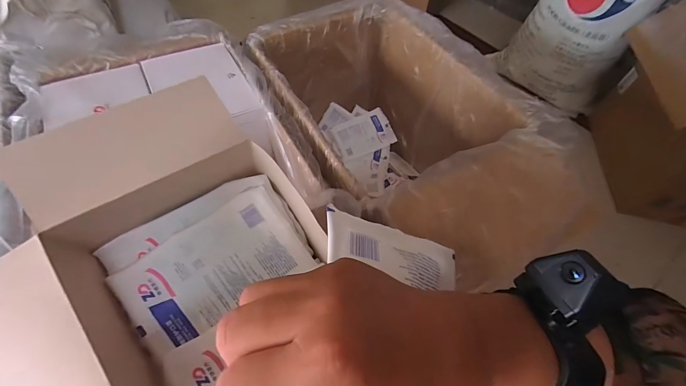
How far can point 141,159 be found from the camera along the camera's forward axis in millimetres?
285

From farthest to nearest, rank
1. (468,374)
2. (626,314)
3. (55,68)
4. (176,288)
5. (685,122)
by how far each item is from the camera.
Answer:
(685,122) > (55,68) > (176,288) > (626,314) > (468,374)

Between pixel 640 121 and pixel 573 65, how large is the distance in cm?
41.6

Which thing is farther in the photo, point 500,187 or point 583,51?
point 583,51

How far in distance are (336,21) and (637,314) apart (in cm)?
89.2

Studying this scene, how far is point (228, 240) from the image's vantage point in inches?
13.66

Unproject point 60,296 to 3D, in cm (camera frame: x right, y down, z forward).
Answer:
(-21.8, 8.0, 24.3)

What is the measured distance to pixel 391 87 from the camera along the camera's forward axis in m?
1.051

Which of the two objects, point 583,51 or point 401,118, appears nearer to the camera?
point 401,118

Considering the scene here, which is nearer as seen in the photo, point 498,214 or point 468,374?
point 468,374

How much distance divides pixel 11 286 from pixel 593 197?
1.899 m

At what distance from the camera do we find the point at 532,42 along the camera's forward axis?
1550 millimetres

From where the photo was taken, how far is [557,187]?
1.869 ft

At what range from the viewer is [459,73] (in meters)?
0.773

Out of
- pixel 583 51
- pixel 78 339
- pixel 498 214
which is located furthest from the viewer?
pixel 583 51

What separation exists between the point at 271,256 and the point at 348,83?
819 mm

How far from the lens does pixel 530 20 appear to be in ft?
5.020

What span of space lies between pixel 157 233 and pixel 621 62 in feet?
6.739

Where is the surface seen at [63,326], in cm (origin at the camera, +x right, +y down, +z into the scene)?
(-21.0, 10.1, 23.8)

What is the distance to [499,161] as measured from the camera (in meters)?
0.595

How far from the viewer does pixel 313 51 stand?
2.919 feet

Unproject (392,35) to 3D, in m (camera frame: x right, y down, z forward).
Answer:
(0.146, -0.469, 0.942)

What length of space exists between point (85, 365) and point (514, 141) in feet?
2.249
